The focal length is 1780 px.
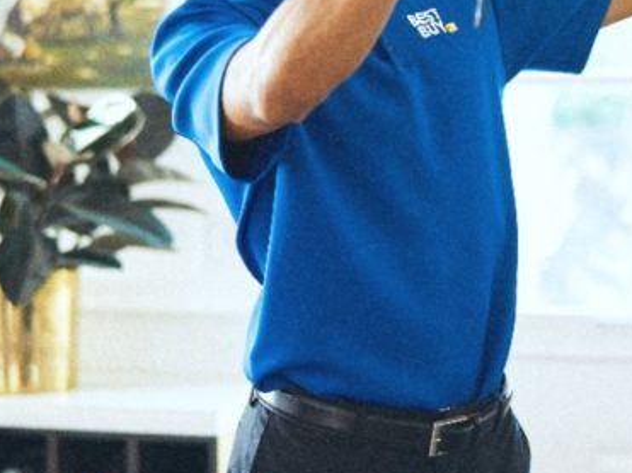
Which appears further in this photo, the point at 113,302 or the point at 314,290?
the point at 113,302

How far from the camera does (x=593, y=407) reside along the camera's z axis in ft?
12.0

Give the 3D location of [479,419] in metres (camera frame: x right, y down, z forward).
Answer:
(0.18, 0.20, 1.98)

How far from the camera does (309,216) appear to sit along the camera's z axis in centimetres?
194

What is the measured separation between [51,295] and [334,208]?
1825mm

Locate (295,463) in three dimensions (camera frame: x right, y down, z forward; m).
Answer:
(-0.02, 0.25, 1.96)

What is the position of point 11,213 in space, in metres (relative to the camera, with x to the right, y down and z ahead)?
(-0.61, -0.05, 3.62)

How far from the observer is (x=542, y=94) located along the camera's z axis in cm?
373

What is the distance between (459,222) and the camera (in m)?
1.94

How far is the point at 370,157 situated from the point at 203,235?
2013 millimetres

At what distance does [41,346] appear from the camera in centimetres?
368

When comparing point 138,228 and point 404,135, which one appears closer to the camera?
point 404,135

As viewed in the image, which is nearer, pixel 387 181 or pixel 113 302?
pixel 387 181

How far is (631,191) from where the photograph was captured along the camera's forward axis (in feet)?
12.1

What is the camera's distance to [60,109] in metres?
3.70

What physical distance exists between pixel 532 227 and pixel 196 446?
2.76 feet

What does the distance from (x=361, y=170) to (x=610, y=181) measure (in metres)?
1.85

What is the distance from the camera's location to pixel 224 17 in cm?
194

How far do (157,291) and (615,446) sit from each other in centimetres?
105

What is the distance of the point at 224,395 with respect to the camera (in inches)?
145

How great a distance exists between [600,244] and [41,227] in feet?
3.76
